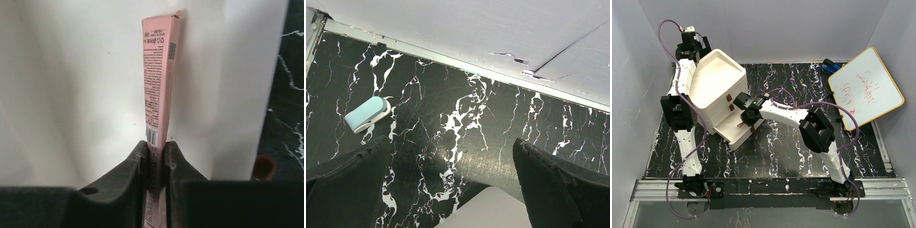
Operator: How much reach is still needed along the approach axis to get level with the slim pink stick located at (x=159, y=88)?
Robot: 0.011 metres along the approach axis.
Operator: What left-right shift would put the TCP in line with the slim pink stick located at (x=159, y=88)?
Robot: 0.002 metres right, roughly.
